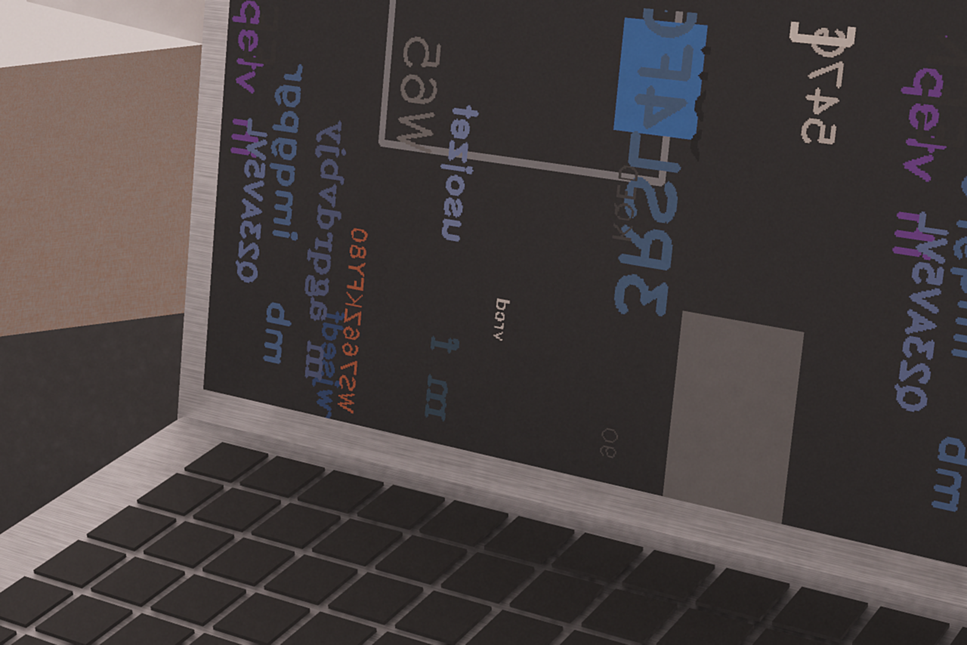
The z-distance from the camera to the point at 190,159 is 364.2 cm.
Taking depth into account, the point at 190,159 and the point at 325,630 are 325.3 cm apart.
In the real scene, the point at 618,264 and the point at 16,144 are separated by 346.6 cm, point to point.
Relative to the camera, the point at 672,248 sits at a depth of 47.0 cm.
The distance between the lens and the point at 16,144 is 380.2 cm.
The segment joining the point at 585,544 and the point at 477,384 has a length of 5.4 cm.
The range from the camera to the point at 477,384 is 50.3 cm.
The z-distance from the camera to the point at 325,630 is 45.0 cm.
